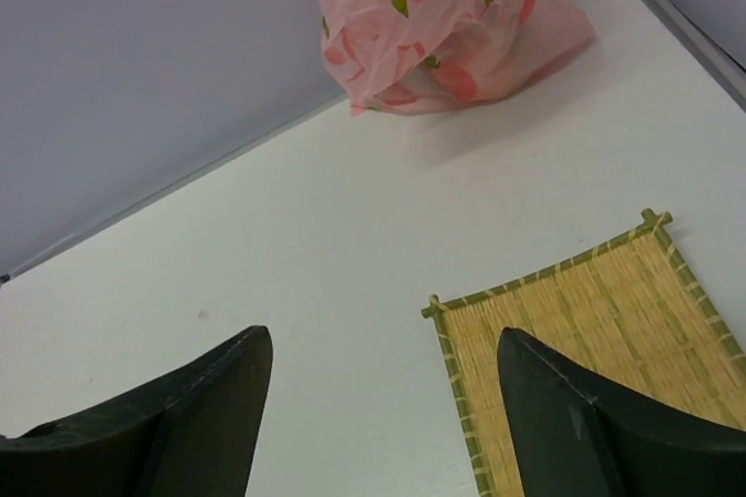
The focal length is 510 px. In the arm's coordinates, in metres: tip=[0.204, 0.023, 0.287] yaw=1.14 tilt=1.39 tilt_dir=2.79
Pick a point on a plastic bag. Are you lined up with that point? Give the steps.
Plastic bag: pixel (428, 36)
Spot straight below the gripper: (551, 468)
Offset right in the picture: about -0.025 m
Offset up in the picture: about 0.332 m
Picture right, in the arm's axes = (cos(yaw), sin(yaw)) = (cos(1.14), sin(1.14)) = (0.418, 0.909)
Picture up, in the arm's axes = (-sin(yaw), cos(yaw)) = (-0.909, 0.418)
Move = offset right * picture right + offset up * picture up = -0.025 * (0.418, 0.909) + 0.332 * (-0.909, 0.418) = (-0.312, 0.116) m
New position = tip + move = (0.204, 0.023) + (-0.312, 0.116) = (-0.108, 0.139) m
Distance to move = sqrt((-0.312)^2 + 0.116^2) = 0.333 m
Lined up (within 0.02 m)? 0.333 >= 0.02, so no
